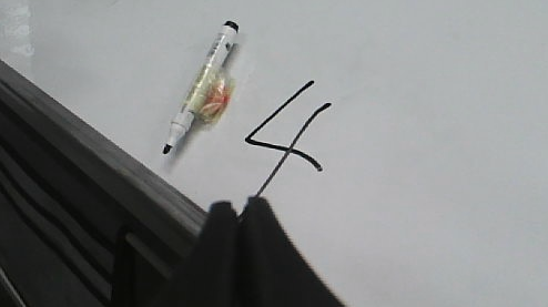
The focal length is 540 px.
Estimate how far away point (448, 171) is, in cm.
33.8
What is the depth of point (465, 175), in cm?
33.2
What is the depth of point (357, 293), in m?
0.322
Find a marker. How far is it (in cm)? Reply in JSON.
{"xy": [223, 43], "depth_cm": 45.7}
